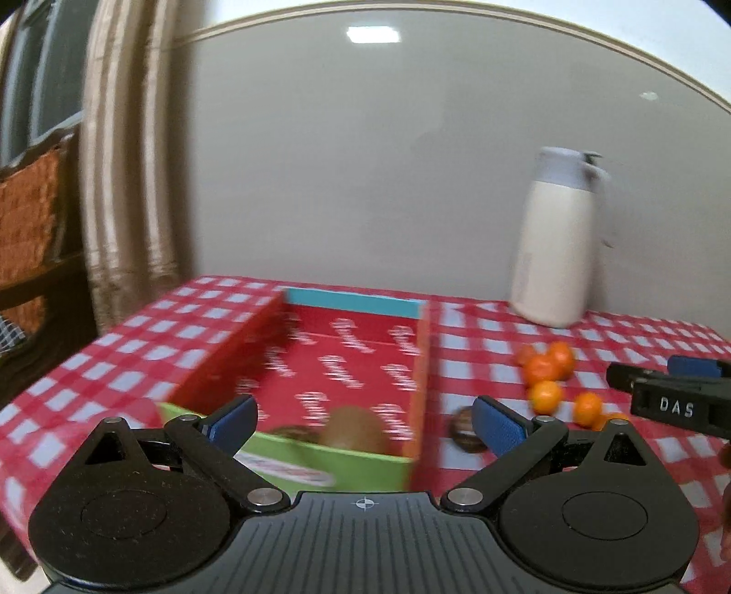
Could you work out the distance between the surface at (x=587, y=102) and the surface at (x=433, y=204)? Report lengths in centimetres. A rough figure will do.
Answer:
roughly 36 cm
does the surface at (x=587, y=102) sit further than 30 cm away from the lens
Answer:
yes
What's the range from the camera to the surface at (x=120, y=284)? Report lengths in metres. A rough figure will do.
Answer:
roughly 0.54 m
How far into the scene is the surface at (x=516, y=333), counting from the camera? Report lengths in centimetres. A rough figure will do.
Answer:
roughly 44 cm
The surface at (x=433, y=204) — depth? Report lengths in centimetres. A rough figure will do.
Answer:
roughly 55 cm
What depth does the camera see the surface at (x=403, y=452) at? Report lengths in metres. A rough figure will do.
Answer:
roughly 0.24 m
